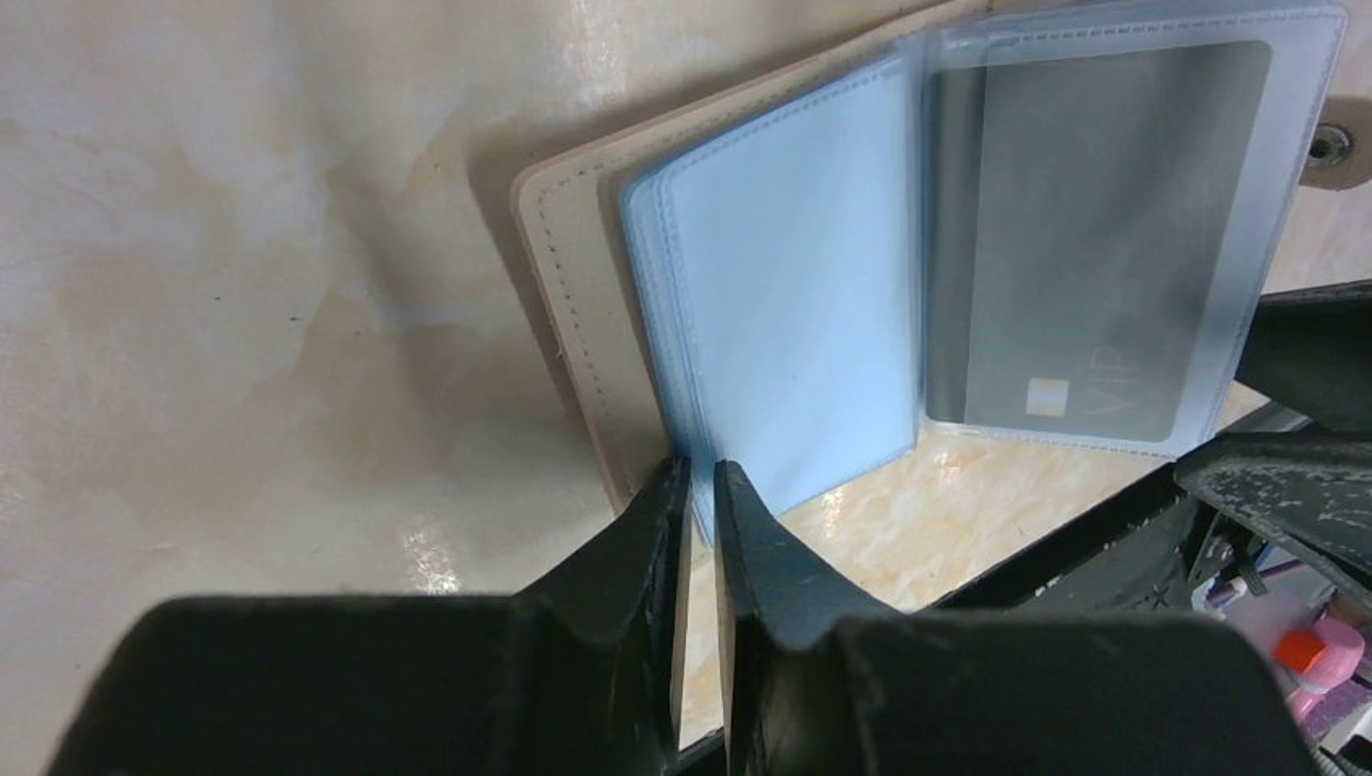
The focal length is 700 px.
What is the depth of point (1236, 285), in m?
0.128
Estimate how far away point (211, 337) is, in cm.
9.6
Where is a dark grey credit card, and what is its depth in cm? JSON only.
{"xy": [1092, 144], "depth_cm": 12.6}
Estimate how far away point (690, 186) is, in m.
0.116
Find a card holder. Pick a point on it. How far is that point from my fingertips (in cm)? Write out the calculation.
Where the fingertips would meet: pixel (697, 479), depth ≈ 14.9 cm
Card holder: pixel (960, 249), depth ≈ 14.7 cm
Ahead = object depth − fingertip depth = 14.7 − 14.9 = -0.2 cm
Right of the fingertips ≈ 5.6 cm
Down from the fingertips ≈ -4.9 cm
Straight-line distance = √(ahead² + right² + down²) = √((-0.2)² + 5.6² + (-4.9)²) = 7.4 cm
